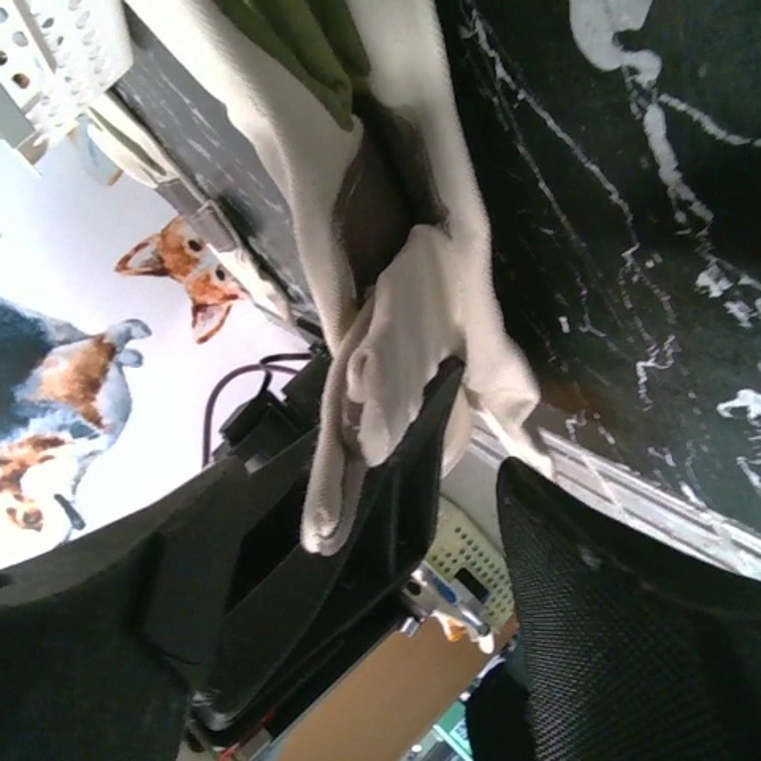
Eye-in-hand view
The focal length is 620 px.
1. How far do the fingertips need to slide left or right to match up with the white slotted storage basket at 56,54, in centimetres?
Left 13.8 cm
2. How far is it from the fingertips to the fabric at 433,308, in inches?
Around 1.9 in
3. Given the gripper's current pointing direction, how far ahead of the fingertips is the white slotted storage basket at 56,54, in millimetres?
Around 197 mm
